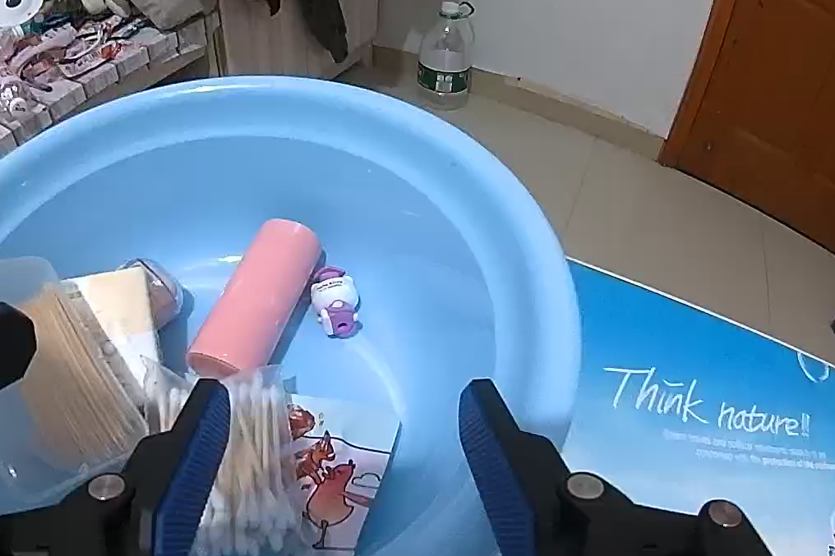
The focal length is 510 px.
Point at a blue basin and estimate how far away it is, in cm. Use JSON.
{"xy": [454, 258], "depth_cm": 20.1}
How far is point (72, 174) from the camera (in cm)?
22.6
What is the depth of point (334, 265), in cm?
26.2
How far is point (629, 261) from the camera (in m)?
1.04
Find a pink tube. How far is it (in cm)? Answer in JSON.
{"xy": [239, 336], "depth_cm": 21.4}
